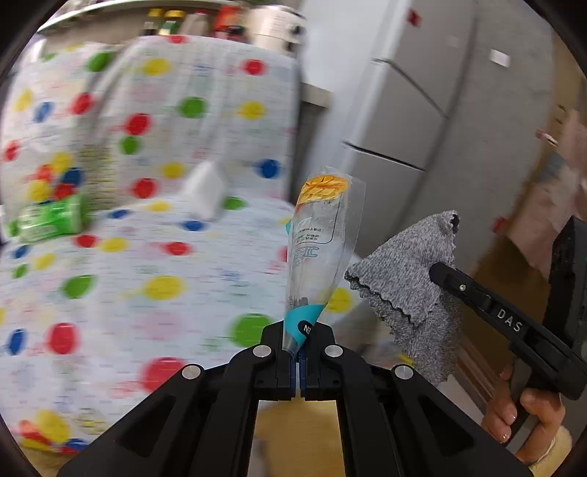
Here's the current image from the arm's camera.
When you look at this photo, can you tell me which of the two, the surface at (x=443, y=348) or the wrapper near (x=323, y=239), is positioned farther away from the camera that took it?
The surface at (x=443, y=348), I'd say.

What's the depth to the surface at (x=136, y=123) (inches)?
Maybe 10.4 inches.

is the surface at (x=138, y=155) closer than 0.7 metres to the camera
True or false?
true

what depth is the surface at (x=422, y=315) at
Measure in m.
It's 0.152 metres away.

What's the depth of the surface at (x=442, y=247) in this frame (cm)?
Somewhere near 17.0 centimetres.

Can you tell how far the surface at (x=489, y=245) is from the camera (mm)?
The surface at (x=489, y=245) sits about 695 millimetres away.

